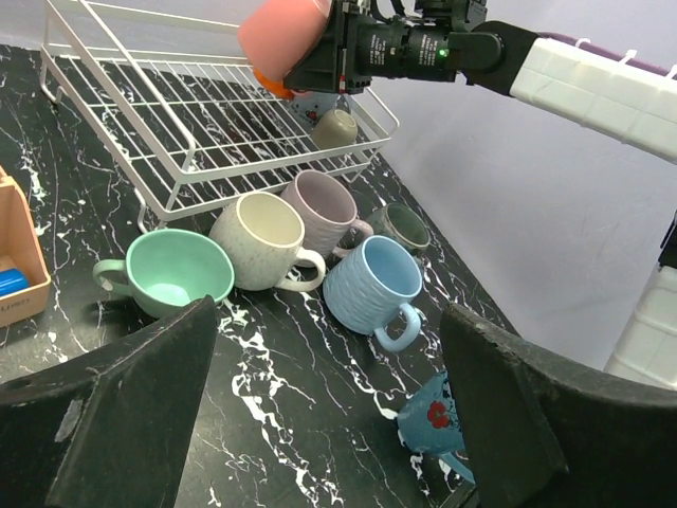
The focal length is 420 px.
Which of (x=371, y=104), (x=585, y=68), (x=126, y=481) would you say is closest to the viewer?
(x=126, y=481)

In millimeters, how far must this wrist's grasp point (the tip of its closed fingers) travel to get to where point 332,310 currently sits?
365

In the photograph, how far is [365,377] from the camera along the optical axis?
486 millimetres

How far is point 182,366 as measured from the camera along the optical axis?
117 mm

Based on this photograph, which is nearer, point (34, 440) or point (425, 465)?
point (34, 440)

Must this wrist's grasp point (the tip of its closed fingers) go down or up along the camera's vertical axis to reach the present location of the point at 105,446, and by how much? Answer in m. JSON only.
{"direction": "down", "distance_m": 0.017}

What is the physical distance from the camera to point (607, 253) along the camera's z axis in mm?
650

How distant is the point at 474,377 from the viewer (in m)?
0.11

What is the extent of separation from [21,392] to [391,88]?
0.91m

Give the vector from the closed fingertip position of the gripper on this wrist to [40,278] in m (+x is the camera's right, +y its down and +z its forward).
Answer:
(-0.226, -0.001, 0.173)

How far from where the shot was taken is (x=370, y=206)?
726 mm

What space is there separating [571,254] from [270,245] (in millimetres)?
537

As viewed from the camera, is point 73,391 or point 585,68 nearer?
point 73,391

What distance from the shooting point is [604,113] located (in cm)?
35.7

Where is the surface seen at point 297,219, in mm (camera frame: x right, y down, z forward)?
(-36, -40, 455)

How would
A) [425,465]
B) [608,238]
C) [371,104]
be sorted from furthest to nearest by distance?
[371,104] → [608,238] → [425,465]

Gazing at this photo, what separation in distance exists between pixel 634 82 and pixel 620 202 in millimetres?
354

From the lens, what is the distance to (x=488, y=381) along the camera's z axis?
10.2cm

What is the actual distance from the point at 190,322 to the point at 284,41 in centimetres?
45.7

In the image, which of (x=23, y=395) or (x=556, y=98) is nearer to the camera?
(x=23, y=395)

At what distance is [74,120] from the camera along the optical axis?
484mm

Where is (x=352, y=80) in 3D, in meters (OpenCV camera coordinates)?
(0.025, -0.201, 0.474)

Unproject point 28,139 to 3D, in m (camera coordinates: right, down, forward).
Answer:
(-0.321, -0.124, 0.434)

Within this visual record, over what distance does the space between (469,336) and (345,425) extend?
35.1 cm

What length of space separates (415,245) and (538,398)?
1.589 ft

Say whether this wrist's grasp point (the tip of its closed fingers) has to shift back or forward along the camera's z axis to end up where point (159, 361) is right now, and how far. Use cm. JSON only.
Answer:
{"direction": "back", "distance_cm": 4.7}

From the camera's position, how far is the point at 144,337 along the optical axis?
104 mm
